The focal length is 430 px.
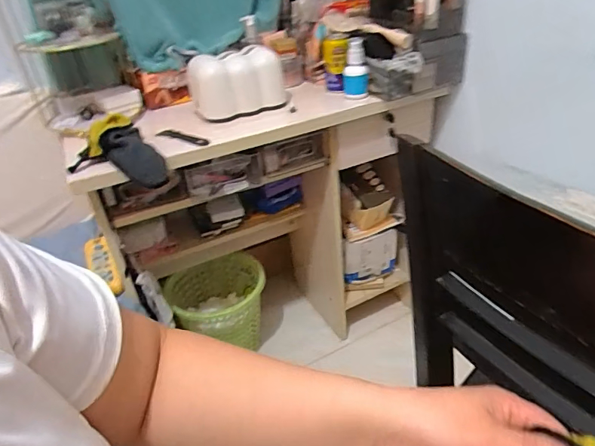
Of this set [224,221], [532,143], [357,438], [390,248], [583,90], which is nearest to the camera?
[357,438]

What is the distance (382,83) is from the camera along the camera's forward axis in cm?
91.4

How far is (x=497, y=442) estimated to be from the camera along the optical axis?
0.270 meters

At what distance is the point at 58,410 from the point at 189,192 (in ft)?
2.173

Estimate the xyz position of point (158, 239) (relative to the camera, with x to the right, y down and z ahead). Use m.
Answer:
(-0.340, 0.041, 1.066)

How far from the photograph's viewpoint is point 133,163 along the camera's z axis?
73.8 centimetres

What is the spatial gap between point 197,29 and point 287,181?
44.1 centimetres

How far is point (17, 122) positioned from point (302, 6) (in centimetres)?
67.3

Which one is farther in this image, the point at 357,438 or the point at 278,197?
the point at 278,197

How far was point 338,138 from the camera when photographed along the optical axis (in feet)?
3.000

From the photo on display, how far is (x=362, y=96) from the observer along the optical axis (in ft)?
3.076

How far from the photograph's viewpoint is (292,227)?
130.3cm

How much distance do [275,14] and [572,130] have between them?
705 millimetres

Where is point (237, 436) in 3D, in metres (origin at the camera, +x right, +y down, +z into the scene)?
(-0.044, 0.156, 0.317)

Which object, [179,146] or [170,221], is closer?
[179,146]

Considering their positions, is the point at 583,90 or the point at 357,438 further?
the point at 583,90

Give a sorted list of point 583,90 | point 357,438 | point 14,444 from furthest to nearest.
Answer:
point 583,90
point 357,438
point 14,444

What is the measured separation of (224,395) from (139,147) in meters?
0.545

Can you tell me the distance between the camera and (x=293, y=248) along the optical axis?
4.439 ft

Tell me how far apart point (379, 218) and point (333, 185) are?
0.510ft

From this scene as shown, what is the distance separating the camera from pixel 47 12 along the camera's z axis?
0.870 m

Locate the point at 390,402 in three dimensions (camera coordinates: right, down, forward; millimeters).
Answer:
(64, 125, 302)

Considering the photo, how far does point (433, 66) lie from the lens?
91.0cm
